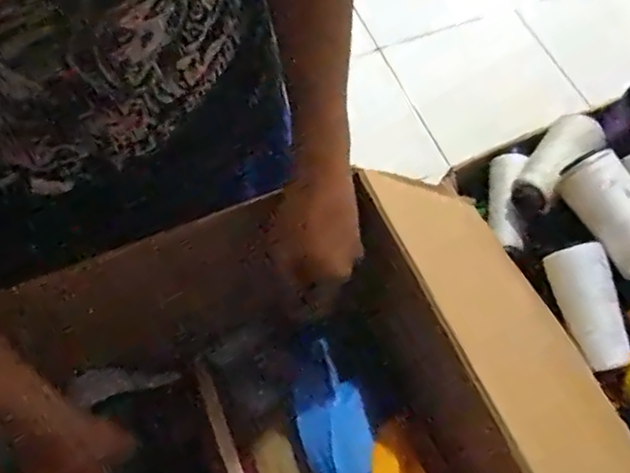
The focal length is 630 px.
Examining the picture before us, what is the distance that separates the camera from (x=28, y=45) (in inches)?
9.69

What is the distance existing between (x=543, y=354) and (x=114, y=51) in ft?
1.279

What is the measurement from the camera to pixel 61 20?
24.4 centimetres

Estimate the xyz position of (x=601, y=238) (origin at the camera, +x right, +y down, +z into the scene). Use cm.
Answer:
(25.2, 0.1, 54.9)

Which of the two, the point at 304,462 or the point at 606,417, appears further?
the point at 304,462

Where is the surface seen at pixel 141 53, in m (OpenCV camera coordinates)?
(-0.078, -0.083, 0.282)

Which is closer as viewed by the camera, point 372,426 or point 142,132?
point 142,132

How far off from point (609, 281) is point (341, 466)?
278 mm

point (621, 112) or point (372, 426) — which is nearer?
point (372, 426)

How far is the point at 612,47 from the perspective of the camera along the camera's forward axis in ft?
4.942

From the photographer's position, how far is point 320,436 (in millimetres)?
531

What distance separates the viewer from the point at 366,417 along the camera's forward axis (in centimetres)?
55.7

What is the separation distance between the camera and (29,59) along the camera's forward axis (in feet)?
0.826

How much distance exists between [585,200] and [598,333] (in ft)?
0.381

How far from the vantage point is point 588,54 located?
1.531m

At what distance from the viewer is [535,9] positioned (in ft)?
5.359

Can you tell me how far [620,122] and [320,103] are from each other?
38.2 centimetres

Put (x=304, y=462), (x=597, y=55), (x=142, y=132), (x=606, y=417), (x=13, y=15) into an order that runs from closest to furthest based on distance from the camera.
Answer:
(x=13, y=15)
(x=142, y=132)
(x=606, y=417)
(x=304, y=462)
(x=597, y=55)

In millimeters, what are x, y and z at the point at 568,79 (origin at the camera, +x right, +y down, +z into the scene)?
(623, -384, 1525)

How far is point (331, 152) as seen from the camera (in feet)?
1.428

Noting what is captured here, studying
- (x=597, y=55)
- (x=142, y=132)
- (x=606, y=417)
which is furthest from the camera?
(x=597, y=55)

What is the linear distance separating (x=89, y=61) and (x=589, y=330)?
45.7 centimetres
